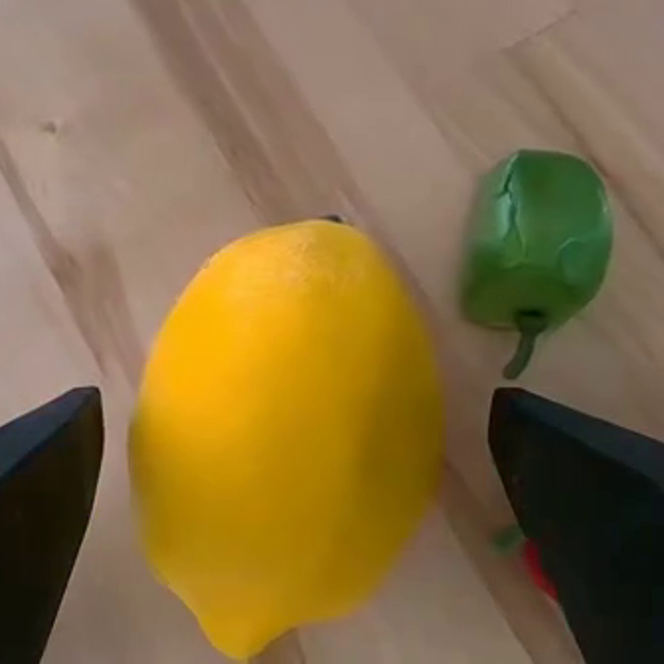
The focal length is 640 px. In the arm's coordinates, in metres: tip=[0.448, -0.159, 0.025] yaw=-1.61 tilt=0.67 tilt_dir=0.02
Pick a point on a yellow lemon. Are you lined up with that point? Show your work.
Yellow lemon: at (281, 427)
Spot straight below the gripper: (305, 427)
Offset right in the image ≈ -0.005 m
Offset up in the image ≈ -0.003 m
Image right, in the arm's axes = (cos(yaw), sin(yaw)) = (cos(-1.61), sin(-1.61)) = (-0.039, -0.999)
Image up, in the arm's axes = (-sin(yaw), cos(yaw)) = (0.999, -0.039)
Move = offset right · image right + offset up · image up = -0.005 · (-0.039, -0.999) + (-0.003) · (0.999, -0.039) = (-0.003, 0.005) m
Goal = tip + move = (0.448, -0.159) + (-0.003, 0.005) = (0.445, -0.154) m
Length of the move = √((-0.003)² + 0.005²) = 0.006 m
Lined up (within 0.02 m)? 0.006 < 0.02, so yes
